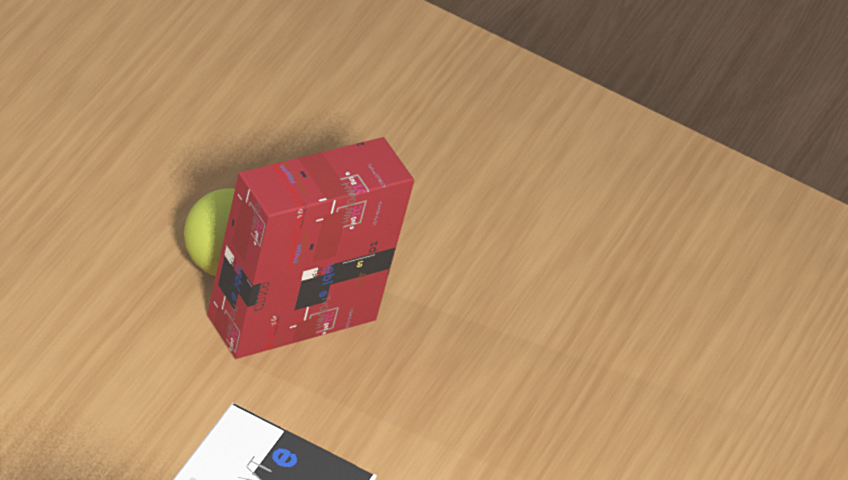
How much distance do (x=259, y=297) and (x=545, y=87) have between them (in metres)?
0.251

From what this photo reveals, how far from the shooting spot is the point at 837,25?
315.6cm

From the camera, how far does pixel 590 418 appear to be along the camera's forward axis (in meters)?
1.468

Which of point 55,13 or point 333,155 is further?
point 55,13

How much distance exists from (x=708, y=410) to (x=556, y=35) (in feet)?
5.253

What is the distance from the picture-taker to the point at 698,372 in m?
1.501

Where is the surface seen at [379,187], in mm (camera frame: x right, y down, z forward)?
(-19, -22, 1413)

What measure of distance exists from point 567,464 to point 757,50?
170.1 centimetres

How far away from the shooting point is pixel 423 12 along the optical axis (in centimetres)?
163.8

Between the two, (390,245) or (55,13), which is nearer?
(390,245)

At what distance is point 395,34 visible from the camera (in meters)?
1.622

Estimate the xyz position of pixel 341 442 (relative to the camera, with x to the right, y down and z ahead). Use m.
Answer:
(-0.035, 0.087, 1.429)

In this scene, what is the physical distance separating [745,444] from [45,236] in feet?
1.063

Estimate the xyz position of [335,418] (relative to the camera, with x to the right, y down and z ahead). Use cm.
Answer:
(-3.8, 7.7, 143.8)

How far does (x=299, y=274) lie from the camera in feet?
4.687

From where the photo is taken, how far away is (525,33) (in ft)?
10.033

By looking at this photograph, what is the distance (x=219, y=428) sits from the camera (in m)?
1.151

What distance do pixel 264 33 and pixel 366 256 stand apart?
19.9 centimetres

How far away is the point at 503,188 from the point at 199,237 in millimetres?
170

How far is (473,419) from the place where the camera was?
145.4 cm
